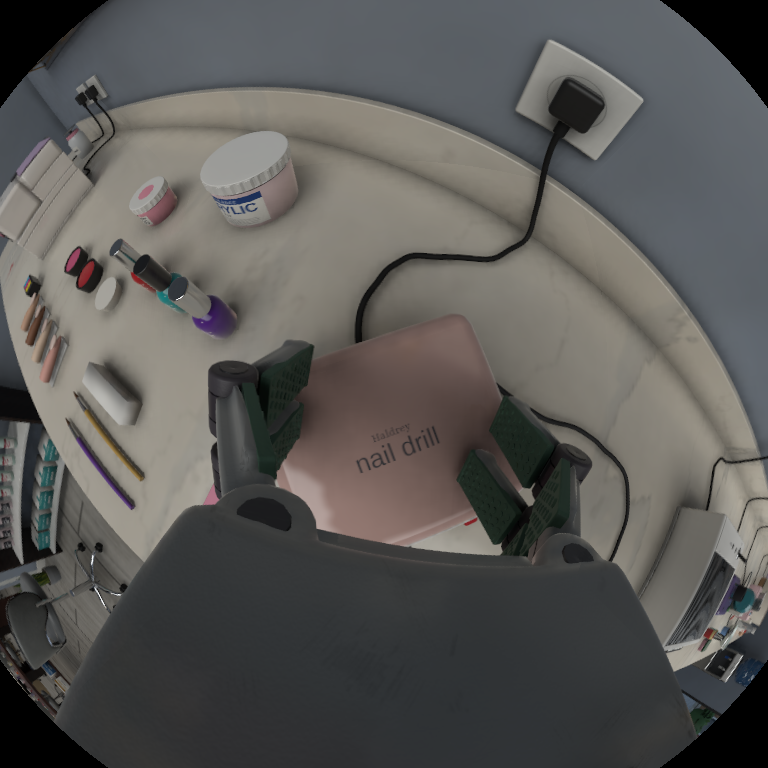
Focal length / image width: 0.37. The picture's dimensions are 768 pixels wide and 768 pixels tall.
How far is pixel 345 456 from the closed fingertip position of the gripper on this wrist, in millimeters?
35

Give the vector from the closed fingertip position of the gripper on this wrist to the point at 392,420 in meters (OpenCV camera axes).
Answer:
(-0.002, -0.001, 0.019)

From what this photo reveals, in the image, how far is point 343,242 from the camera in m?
0.253

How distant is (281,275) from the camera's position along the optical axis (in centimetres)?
24.4

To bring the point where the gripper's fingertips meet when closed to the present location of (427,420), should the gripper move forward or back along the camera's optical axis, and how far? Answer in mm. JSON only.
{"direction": "forward", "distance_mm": 20}

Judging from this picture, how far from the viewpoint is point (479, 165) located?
0.220 m

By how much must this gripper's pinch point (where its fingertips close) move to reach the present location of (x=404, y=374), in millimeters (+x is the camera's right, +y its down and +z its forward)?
(4, -24, 23)

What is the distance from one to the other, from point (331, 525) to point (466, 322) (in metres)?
0.136

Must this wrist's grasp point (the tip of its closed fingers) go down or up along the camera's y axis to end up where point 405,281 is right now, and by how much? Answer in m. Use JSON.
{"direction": "up", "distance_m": 0.114}

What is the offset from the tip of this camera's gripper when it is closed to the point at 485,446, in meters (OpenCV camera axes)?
(0.049, 0.015, 0.020)

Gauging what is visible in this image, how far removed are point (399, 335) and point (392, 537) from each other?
4.33 inches

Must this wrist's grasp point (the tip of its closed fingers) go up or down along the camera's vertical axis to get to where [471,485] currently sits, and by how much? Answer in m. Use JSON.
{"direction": "down", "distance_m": 0.030}

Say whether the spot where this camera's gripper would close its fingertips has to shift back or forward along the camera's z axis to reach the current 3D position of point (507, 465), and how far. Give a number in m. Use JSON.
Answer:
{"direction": "forward", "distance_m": 0.019}

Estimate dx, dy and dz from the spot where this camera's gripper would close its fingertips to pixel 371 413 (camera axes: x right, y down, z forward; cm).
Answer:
(-1.3, -0.4, 1.9)

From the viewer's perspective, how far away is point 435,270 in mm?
254

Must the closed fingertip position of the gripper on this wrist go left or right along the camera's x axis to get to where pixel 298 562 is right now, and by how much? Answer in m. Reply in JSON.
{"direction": "left", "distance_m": 0.017}

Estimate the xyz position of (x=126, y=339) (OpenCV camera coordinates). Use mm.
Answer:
(-288, -50, 224)

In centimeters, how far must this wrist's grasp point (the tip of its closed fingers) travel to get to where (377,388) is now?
2.9

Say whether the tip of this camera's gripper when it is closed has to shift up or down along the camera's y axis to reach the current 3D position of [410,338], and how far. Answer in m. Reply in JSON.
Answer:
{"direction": "up", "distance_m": 0.044}

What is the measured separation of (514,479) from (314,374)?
12.6 cm
